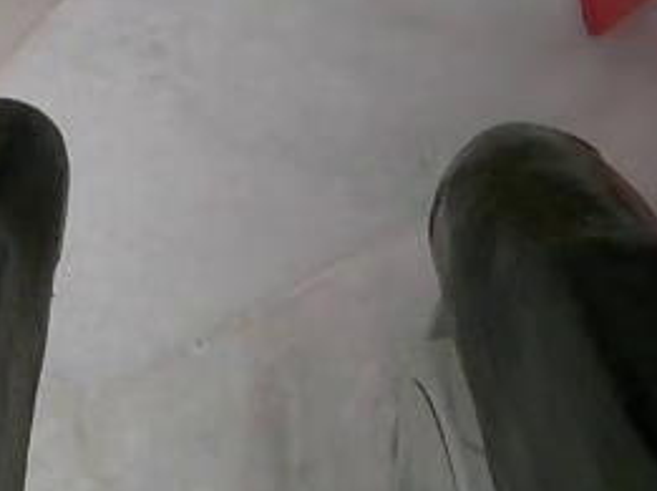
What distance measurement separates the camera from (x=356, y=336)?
575 millimetres

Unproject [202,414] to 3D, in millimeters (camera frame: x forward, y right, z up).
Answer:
(560, -69, -90)

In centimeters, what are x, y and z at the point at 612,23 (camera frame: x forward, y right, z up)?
(60.1, 16.1, 12.8)

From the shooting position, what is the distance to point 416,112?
612 millimetres

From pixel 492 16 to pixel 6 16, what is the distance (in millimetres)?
302

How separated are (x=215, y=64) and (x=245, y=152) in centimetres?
6.1

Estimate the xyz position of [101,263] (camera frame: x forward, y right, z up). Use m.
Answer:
(0.579, -0.130, -0.010)

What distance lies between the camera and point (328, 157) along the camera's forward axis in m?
0.602

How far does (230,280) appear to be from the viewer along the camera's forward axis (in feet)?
1.902

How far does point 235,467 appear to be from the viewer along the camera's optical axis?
555 millimetres

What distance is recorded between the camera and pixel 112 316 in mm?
571

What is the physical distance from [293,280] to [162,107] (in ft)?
0.433

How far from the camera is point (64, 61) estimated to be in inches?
24.04

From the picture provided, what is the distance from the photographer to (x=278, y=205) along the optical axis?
23.34 inches

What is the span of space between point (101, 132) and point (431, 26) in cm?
21.1

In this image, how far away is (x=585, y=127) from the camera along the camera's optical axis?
2.015ft

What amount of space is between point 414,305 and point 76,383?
0.626 ft
